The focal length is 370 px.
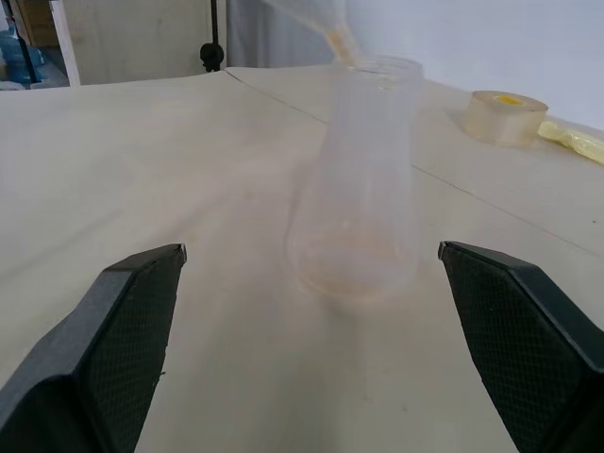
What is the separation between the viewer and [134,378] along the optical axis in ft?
0.228

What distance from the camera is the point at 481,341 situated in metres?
0.082

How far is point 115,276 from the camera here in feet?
0.236

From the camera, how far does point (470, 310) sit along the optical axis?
0.087 meters

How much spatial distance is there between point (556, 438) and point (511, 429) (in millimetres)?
11

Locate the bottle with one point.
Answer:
[363,180]

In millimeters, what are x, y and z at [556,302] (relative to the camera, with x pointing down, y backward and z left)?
(14, -66, -47)

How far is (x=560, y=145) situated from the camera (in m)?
0.500

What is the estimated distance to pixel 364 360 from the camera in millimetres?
185

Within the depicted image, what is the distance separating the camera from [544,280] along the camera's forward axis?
0.071 meters

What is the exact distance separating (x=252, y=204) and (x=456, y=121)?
38.8 cm

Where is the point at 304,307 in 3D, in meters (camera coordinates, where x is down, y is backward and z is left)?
(0.048, -0.220, -0.004)

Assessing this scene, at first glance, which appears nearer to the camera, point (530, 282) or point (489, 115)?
point (530, 282)

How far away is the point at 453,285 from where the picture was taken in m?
0.097

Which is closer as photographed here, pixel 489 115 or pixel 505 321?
pixel 505 321

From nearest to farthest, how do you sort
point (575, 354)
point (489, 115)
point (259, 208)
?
point (575, 354) < point (259, 208) < point (489, 115)

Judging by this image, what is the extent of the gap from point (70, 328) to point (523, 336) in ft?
0.260

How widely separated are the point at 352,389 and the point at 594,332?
0.127 meters
